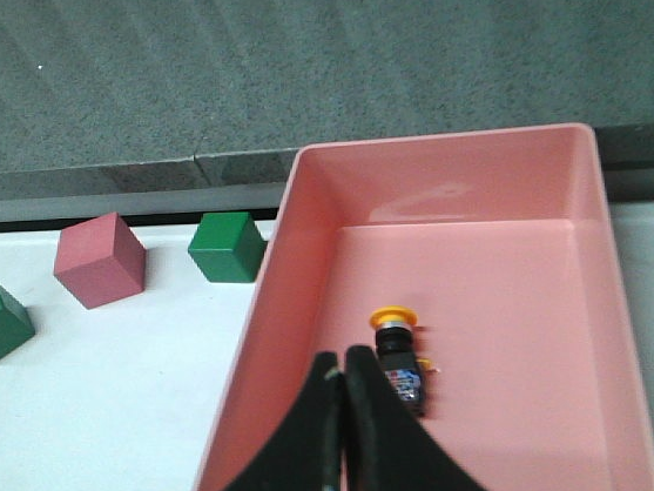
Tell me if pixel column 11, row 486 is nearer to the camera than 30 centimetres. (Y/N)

N

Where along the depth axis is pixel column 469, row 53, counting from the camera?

55.1 centimetres

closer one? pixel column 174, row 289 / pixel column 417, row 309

Pixel column 417, row 309

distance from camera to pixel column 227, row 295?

54.9 centimetres

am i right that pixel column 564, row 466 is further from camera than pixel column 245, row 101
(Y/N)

N

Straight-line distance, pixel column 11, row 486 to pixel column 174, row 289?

20.6 centimetres

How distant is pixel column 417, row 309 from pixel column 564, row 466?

16.0 centimetres

